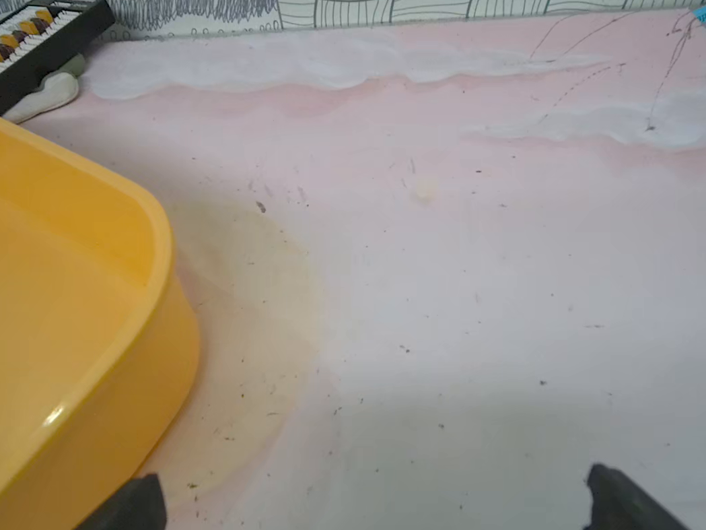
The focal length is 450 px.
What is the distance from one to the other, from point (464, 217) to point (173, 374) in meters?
0.151

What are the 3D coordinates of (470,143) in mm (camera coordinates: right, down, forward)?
(71, -68, 266)

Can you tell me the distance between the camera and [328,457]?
0.171 meters

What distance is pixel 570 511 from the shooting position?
0.153 m

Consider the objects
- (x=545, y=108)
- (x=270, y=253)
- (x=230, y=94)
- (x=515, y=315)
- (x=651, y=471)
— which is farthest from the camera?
(x=230, y=94)

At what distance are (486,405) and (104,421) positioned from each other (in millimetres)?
130

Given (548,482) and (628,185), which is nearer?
(548,482)

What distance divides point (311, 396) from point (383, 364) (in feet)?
0.103

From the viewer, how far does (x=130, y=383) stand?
14.0 centimetres

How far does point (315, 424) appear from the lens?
178 millimetres

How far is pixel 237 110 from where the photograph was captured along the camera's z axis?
306 mm

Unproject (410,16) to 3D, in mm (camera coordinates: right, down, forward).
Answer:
(51, -205, 387)

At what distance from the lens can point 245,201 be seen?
9.98 inches

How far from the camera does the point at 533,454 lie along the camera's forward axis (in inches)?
6.45

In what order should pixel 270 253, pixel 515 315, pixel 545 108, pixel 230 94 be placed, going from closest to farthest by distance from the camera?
pixel 515 315, pixel 270 253, pixel 545 108, pixel 230 94

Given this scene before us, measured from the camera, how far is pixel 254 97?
0.313 meters

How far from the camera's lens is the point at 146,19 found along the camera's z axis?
0.401m

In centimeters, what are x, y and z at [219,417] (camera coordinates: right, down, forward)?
(-5.2, 5.6, 18.3)

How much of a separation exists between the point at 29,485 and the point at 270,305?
109 millimetres

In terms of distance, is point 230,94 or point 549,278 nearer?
point 549,278

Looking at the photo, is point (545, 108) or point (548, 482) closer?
point (548, 482)

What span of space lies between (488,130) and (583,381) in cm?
15.2

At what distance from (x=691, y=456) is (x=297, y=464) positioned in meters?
0.140
